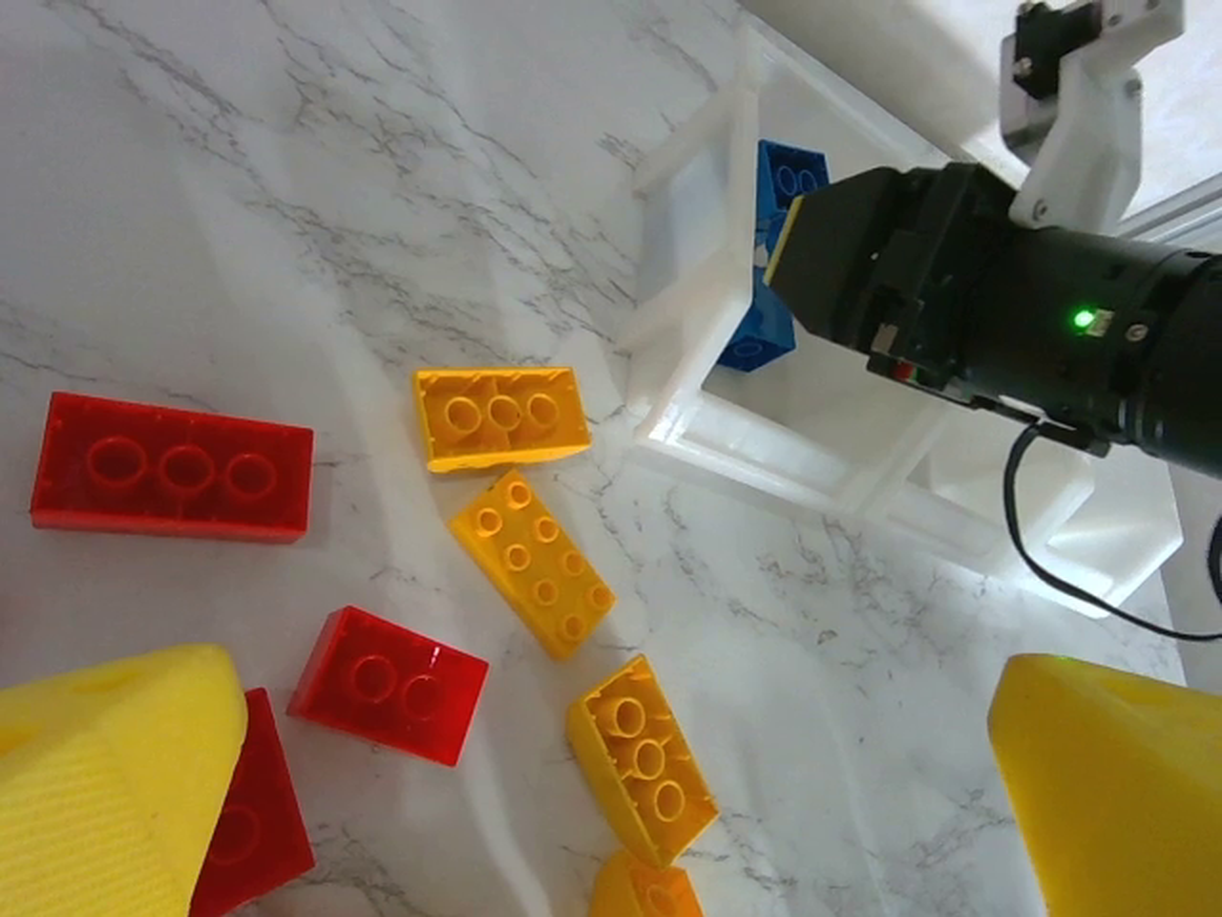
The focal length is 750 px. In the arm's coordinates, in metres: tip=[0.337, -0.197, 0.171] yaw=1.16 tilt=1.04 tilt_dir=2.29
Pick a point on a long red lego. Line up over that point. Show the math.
Long red lego: pixel (142, 469)
Going straight down, the gripper lands at: (313, 714)
Gap right in the picture ~ -0.052 m
Gap up in the picture ~ 0.058 m
Picture right, in the arm's axes = (cos(yaw), sin(yaw)) = (cos(1.16), sin(1.16)) = (0.399, 0.917)
Picture up, in the arm's axes = (-sin(yaw), cos(yaw)) = (-0.917, 0.399)
Move = gap right * picture right + gap up * picture up = -0.052 * (0.399, 0.917) + 0.058 * (-0.917, 0.399) = (-0.074, -0.025) m
Target = tip + move = (0.337, -0.197) + (-0.074, -0.025) = (0.263, -0.222) m
Distance to move = sqrt((-0.074)**2 + (-0.025)**2) = 0.078 m
Lined up already (within 0.02 m)? 0.078 >= 0.02, so no
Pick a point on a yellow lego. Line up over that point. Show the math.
Yellow lego: pixel (634, 755)
Going straight down, the gripper lands at: (313, 714)
Gap right in the picture ~ 0.107 m
Gap up in the picture ~ -0.009 m
Picture right, in the arm's axes = (cos(yaw), sin(yaw)) = (cos(1.16), sin(1.16)) = (0.399, 0.917)
Picture up, in the arm's axes = (-sin(yaw), cos(yaw)) = (-0.917, 0.399)
Move = gap right * picture right + gap up * picture up = 0.107 * (0.399, 0.917) + (-0.009) * (-0.917, 0.399) = (0.051, 0.095) m
Target = tip + move = (0.337, -0.197) + (0.051, 0.095) = (0.388, -0.102) m
Distance to move = sqrt(0.051**2 + 0.095**2) = 0.108 m
Lined up already (within 0.02 m)? 0.108 >= 0.02, so no
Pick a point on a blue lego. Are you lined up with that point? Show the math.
Blue lego: pixel (791, 172)
Going straight down, the gripper lands at: (313, 714)
Gap right in the picture ~ 0.154 m
Gap up in the picture ~ 0.228 m
Picture right, in the arm's axes = (cos(yaw), sin(yaw)) = (cos(1.16), sin(1.16)) = (0.399, 0.917)
Picture up, in the arm's axes = (-sin(yaw), cos(yaw)) = (-0.917, 0.399)
Move = gap right * picture right + gap up * picture up = 0.154 * (0.399, 0.917) + 0.228 * (-0.917, 0.399) = (-0.148, 0.232) m
Target = tip + move = (0.337, -0.197) + (-0.148, 0.232) = (0.189, 0.035) m
Distance to move = sqrt((-0.148)**2 + 0.232**2) = 0.275 m
Lined up (within 0.02 m)? 0.275 >= 0.02, so no
